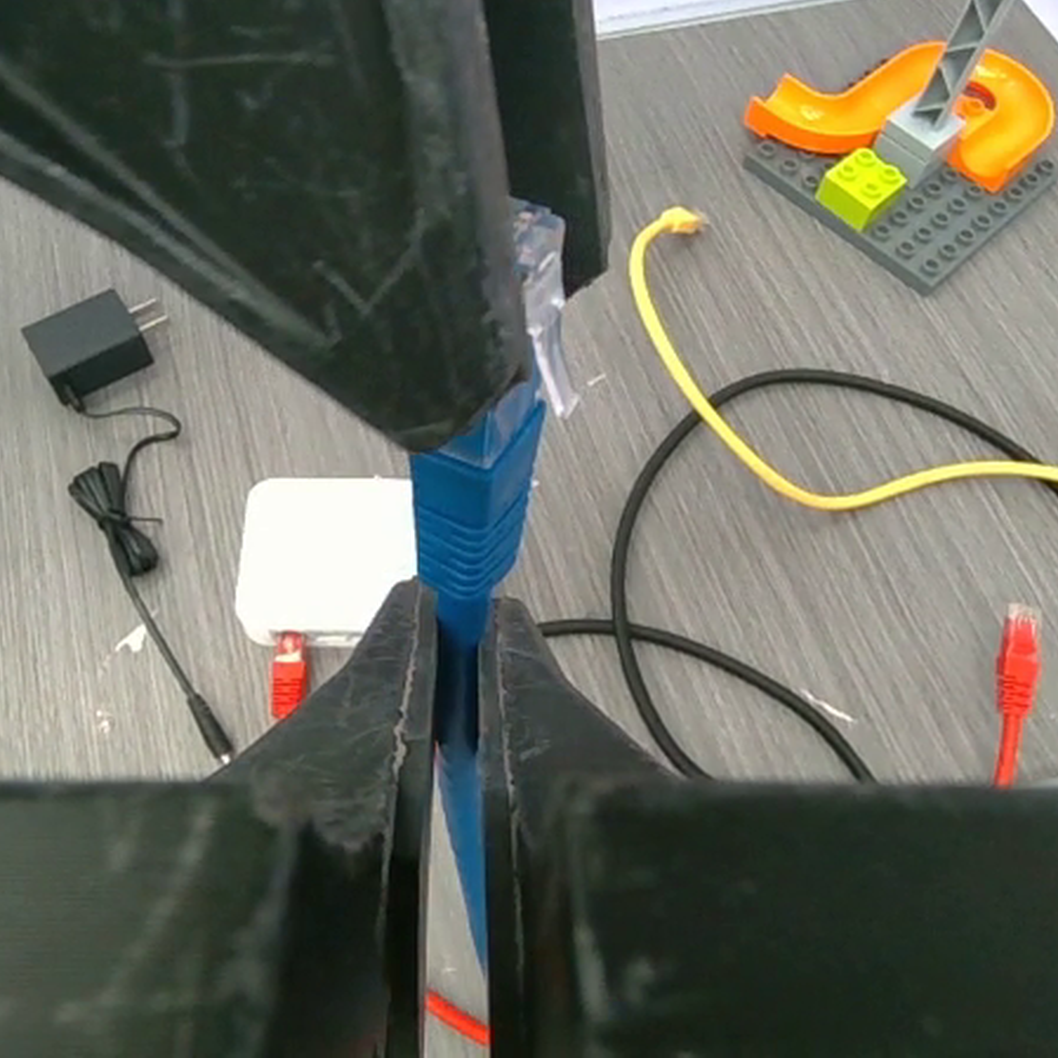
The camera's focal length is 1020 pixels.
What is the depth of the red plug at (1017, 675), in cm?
40.1
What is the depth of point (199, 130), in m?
0.066
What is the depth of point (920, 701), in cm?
42.9
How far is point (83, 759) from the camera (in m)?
0.407
